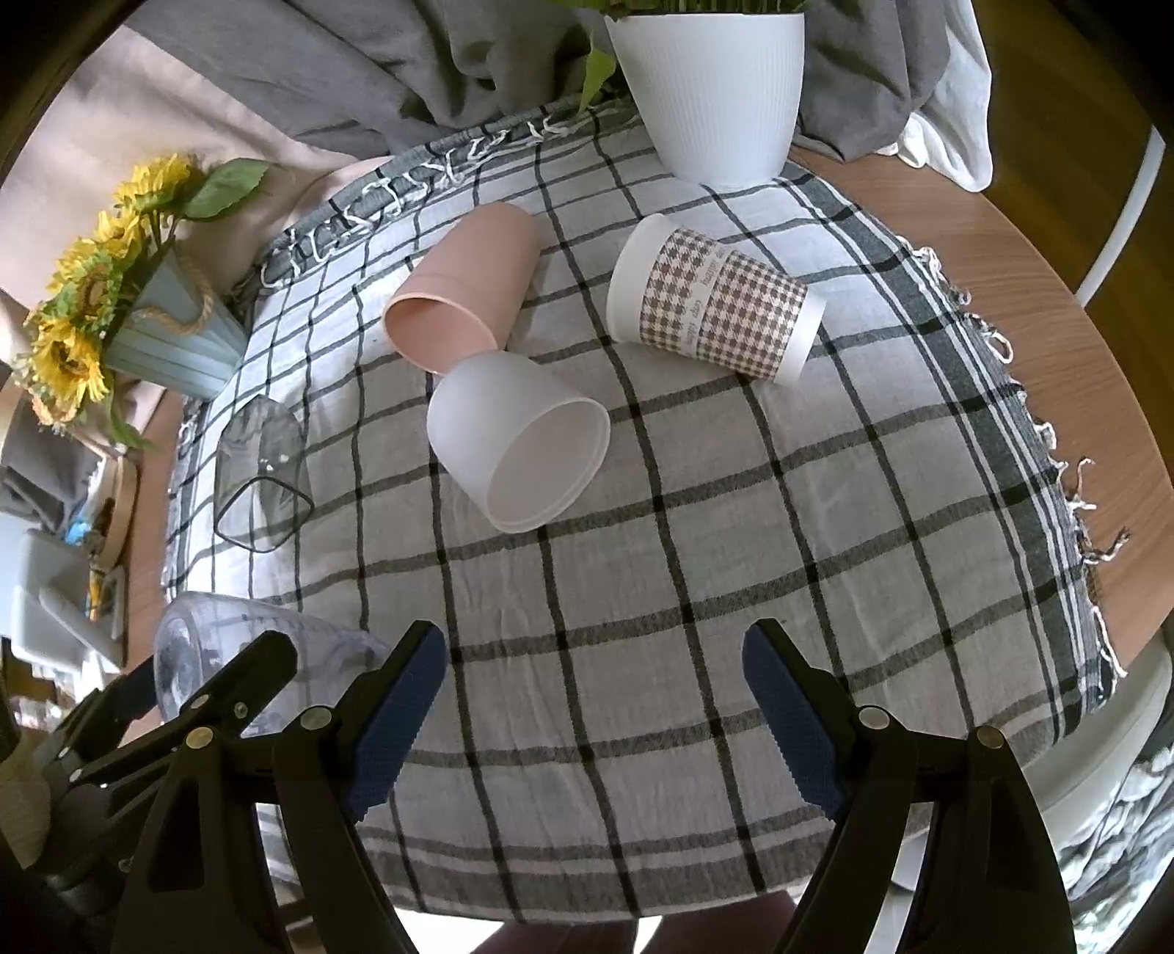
What's the actual width across the white cup seen at [519, 439]? -> 5.9 centimeters wide.
Q: distance between the pink cup seen at [458, 306] and the white cup seen at [519, 439]? -> About 9.1 centimeters.
Please estimate the real-world length of the white cup seen at [519, 439], taking its longest visible dimension. -> About 8.3 centimeters, I think.
camera to the checked cloth seen at [593, 766] distance pls -> Its depth is about 17.7 centimeters.
